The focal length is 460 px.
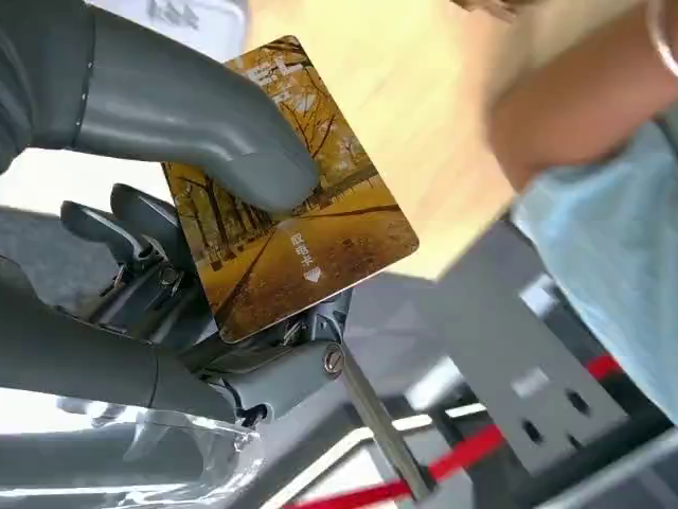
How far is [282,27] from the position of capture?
25.4 cm

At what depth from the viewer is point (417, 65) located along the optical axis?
13.22 inches

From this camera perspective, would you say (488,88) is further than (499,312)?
No

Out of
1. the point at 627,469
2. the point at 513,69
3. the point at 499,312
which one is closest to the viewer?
the point at 513,69

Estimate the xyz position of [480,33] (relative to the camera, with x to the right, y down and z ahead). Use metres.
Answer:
(0.103, -0.162, 0.345)

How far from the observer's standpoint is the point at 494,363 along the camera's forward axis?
0.989 m

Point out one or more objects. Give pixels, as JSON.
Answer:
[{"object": "card", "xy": [308, 232]}]

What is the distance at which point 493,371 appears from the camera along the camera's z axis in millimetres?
984

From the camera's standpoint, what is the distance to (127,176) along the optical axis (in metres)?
0.265

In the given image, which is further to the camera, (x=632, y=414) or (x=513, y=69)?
(x=632, y=414)

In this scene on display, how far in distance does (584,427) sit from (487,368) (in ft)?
0.666

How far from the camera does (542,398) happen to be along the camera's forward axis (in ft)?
2.985

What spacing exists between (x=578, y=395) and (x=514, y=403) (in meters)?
0.116

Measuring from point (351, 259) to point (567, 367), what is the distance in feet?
3.056

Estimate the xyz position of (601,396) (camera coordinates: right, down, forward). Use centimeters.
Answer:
(47.0, 25.6, 86.0)

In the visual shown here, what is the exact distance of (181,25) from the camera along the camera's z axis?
20.8cm

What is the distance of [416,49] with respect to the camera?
0.325m

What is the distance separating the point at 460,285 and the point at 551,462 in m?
0.397
